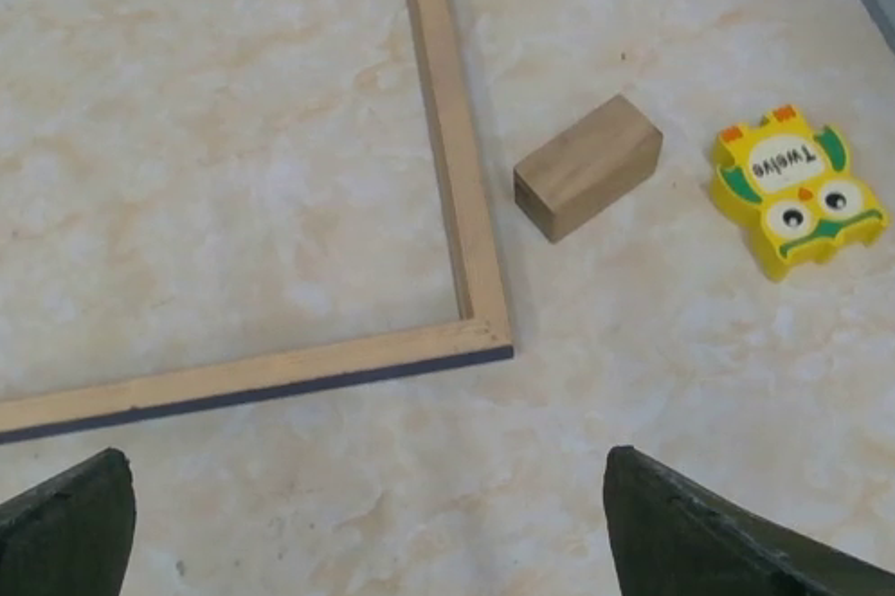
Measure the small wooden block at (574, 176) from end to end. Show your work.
Physical span ≈ 6.6 cm
Edge pixels: (524, 212), (651, 123)
Span in the image = √((651 − 524)² + (212 − 123)²) = 155 px
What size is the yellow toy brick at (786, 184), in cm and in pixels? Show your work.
Physical span ≈ 6.6 cm
Edge pixels: (752, 126), (829, 258)
Span in the image = √((829 − 752)² + (258 − 126)²) = 153 px
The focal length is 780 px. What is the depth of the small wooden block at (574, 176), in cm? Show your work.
Distance = focal length × physical span ÷ span in the image = 780 × 6.6 ÷ 155 = 33.2 cm
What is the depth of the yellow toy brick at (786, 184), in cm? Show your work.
Distance = focal length × physical span ÷ span in the image = 780 × 6.6 ÷ 153 = 33.6 cm
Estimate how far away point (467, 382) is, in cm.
34.3
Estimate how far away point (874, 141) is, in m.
0.349
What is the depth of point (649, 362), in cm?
33.2
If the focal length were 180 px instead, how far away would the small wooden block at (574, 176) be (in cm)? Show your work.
Distance = focal length × physical span ÷ span in the image = 180 × 6.6 ÷ 155 = 7.7 cm
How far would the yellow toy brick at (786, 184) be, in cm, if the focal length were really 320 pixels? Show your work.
Distance = focal length × physical span ÷ span in the image = 320 × 6.6 ÷ 153 = 13.8 cm
